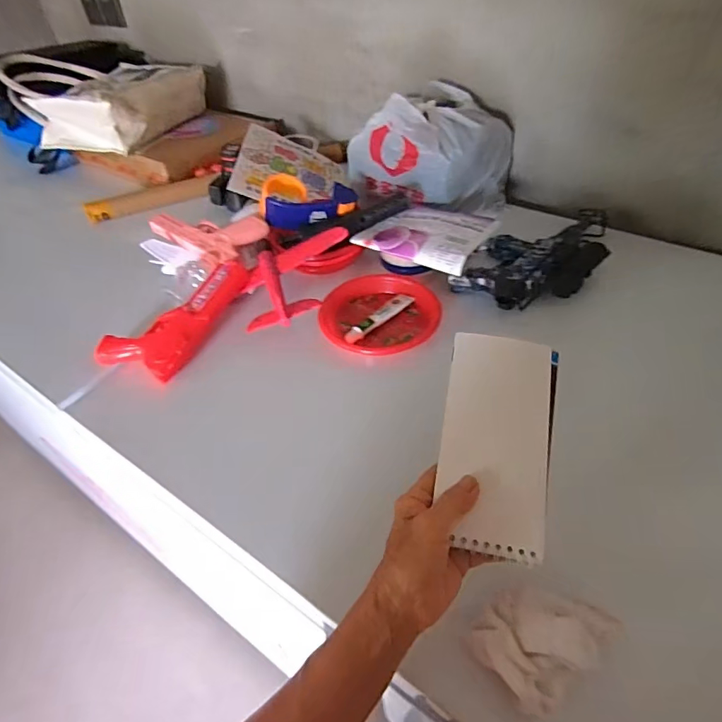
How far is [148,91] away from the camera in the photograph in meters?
0.957

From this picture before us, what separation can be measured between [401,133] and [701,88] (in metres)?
0.429

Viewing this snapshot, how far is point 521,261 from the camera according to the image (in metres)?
0.658

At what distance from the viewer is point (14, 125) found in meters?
1.190

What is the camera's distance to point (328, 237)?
2.248 feet

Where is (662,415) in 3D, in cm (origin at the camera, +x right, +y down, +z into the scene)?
(33.7, 6.0, 52.5)

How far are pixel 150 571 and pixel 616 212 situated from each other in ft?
5.592

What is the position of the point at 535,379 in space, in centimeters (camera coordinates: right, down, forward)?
(14.8, 1.6, 40.0)

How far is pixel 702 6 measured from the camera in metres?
0.620

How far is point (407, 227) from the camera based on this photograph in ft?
2.287

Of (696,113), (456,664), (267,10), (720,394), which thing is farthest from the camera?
(267,10)

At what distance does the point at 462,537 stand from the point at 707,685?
1.093 feet

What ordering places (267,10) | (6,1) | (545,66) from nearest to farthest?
(545,66) < (267,10) < (6,1)

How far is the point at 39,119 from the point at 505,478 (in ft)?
4.179

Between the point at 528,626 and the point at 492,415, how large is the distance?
158 millimetres

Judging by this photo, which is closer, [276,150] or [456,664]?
[456,664]

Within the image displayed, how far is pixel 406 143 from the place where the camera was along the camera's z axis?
71.9 centimetres

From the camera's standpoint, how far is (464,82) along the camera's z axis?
2.778ft

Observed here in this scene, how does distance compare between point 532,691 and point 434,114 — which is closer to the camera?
point 532,691

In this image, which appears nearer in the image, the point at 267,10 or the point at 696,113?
the point at 696,113

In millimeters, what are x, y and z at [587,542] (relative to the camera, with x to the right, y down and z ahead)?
(279, 222, 582)

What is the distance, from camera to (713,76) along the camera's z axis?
64.4 centimetres

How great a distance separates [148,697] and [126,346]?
1418mm
